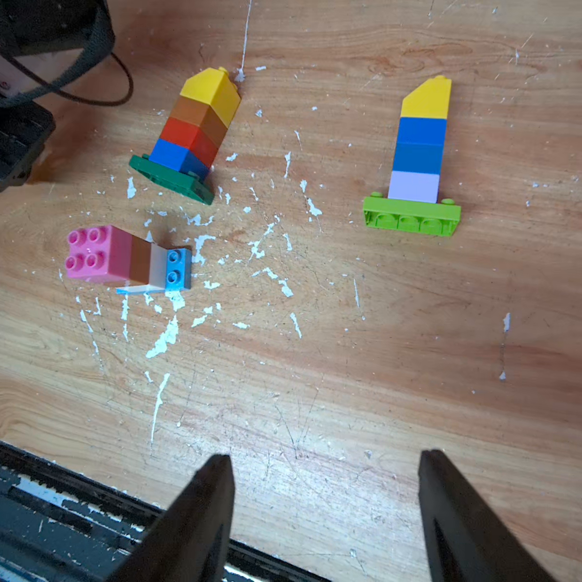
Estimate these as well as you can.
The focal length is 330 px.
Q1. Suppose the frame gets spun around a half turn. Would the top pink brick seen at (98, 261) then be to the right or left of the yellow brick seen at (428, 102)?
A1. right

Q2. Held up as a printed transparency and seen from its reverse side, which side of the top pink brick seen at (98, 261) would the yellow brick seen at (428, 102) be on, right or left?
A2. left

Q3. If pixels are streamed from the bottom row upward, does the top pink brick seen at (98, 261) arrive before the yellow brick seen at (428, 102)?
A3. yes

